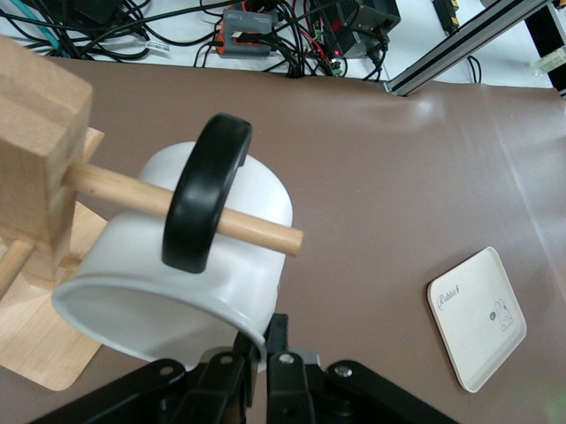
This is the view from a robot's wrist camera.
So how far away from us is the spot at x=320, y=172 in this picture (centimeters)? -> About 60.1 centimetres
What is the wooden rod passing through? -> The wooden rod is passing through the black handle of the white mug.
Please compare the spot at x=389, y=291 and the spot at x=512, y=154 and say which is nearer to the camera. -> The spot at x=389, y=291
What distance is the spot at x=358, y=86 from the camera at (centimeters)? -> About 73.2 centimetres
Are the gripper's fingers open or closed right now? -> Mostly closed, at the mug's rim
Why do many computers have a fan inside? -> The fan moves air through the computer to keep its parts from overheating.
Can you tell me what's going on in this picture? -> A black gripper is at the rim of a white mug whose black handle is on a wooden rack's peg, with a small white tray on a brown table and cables and electronics in the background.
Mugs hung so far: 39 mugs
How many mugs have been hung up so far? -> So far, 39 mugs have been hung.
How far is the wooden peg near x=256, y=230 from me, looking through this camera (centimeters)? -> About 12.8 centimetres
